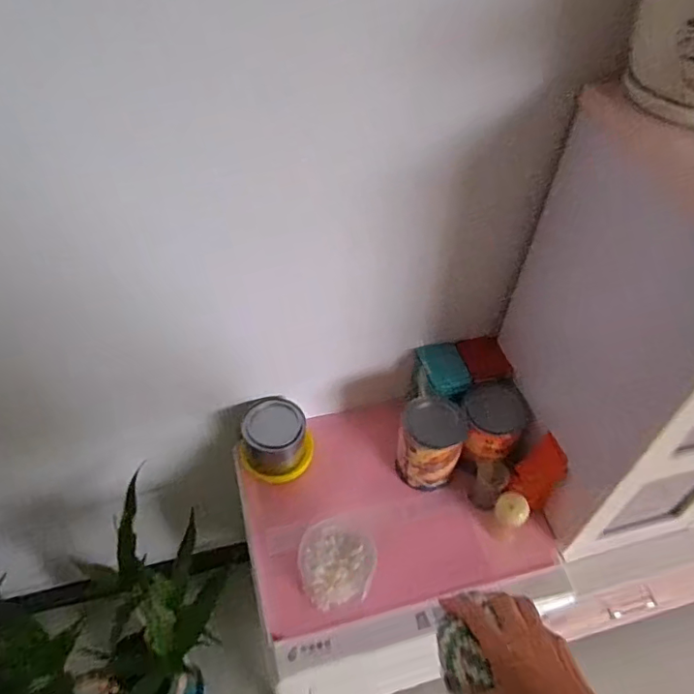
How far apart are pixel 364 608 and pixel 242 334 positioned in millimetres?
478

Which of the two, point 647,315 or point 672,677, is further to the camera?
point 672,677

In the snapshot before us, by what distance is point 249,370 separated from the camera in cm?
95.0

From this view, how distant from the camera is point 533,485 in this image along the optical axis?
821 mm

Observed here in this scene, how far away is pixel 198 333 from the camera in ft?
3.009

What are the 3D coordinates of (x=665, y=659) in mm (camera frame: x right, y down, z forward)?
(798, 784, 1359)

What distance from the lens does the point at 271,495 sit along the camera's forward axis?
86.0 cm

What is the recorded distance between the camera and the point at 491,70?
76.4cm

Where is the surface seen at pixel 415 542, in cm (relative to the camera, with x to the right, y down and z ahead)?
(11.1, 31.5, 88.2)

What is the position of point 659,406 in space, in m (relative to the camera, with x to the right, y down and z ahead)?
(0.408, 0.078, 0.713)

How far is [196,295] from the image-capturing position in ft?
2.950

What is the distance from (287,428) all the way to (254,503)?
0.125 m

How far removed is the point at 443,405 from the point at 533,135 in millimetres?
410

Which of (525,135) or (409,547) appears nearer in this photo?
(525,135)

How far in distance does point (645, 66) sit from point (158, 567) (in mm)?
869

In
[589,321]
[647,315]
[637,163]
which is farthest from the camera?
[589,321]

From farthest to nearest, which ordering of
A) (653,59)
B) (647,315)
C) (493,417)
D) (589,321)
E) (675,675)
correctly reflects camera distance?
(675,675)
(493,417)
(589,321)
(647,315)
(653,59)

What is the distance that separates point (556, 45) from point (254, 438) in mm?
662

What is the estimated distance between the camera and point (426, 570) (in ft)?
2.853

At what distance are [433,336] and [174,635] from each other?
1.948 feet

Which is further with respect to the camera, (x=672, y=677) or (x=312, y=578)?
(x=672, y=677)

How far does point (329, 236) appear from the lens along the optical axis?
91.4cm

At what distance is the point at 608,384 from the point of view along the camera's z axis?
0.768m
